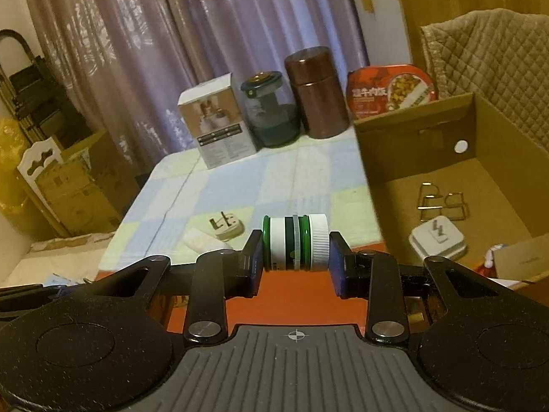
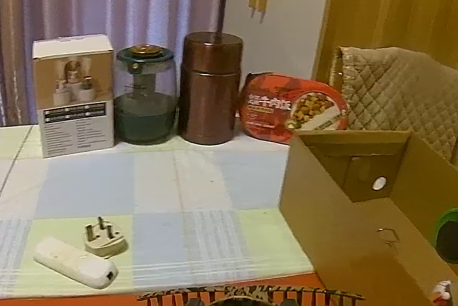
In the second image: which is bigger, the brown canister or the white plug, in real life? brown canister
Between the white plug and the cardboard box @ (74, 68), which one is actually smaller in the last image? white plug
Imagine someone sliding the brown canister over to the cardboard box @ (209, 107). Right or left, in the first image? left
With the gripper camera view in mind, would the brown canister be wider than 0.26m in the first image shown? Nope
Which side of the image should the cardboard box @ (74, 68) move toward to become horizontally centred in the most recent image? right
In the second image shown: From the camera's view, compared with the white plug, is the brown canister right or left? right
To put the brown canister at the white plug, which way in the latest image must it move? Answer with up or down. down
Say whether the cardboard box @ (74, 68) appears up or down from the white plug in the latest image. up
